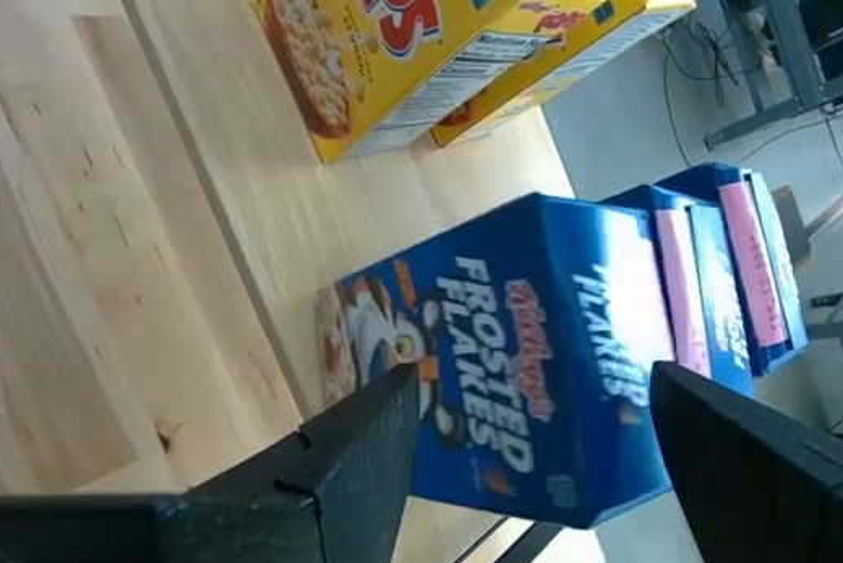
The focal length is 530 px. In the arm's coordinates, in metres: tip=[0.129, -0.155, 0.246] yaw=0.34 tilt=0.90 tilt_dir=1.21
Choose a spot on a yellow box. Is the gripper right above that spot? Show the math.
Yellow box: pixel (566, 54)
Spot straight below the gripper: (519, 385)
Offset right in the image: about 0.044 m
Offset up in the image: about 0.125 m
Image right, in the arm's axes = (cos(yaw), sin(yaw)) = (cos(0.34), sin(0.34)) = (0.943, 0.333)
Image up, in the arm's axes = (-sin(yaw), cos(yaw)) = (-0.333, 0.943)
Move = offset right * image right + offset up * image up = 0.044 * (0.943, 0.333) + 0.125 * (-0.333, 0.943) = (0.000, 0.133) m
Goal = tip + move = (0.129, -0.155) + (0.000, 0.133) = (0.129, -0.022) m
Length of the move = sqrt(0.000^2 + 0.133^2) = 0.133 m
Lined up (within 0.02 m)? 0.133 >= 0.02, so no
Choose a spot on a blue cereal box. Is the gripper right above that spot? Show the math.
Blue cereal box: pixel (688, 229)
Spot straight below the gripper: (519, 385)
Offset right in the image: about 0.050 m
Offset up in the image: about 0.045 m
Image right, in the arm's axes = (cos(yaw), sin(yaw)) = (cos(0.34), sin(0.34)) = (0.943, 0.333)
Image up, in the arm's axes = (-sin(yaw), cos(yaw)) = (-0.333, 0.943)
Move = offset right * image right + offset up * image up = 0.050 * (0.943, 0.333) + 0.045 * (-0.333, 0.943) = (0.032, 0.059) m
Goal = tip + move = (0.129, -0.155) + (0.032, 0.059) = (0.161, -0.096) m
Length of the move = sqrt(0.032^2 + 0.059^2) = 0.067 m
Lined up (within 0.02 m)? 0.067 >= 0.02, so no
